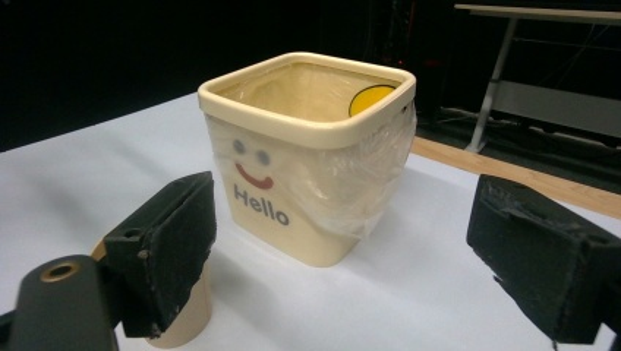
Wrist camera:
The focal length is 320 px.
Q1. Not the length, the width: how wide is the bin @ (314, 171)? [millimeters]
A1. 165 mm

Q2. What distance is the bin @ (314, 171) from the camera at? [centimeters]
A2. 22.9 cm

